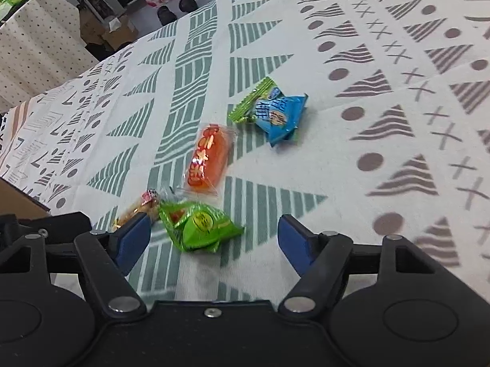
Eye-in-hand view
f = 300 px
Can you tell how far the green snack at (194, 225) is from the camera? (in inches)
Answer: ~6.9 in
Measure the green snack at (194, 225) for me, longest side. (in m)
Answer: ~0.051 m
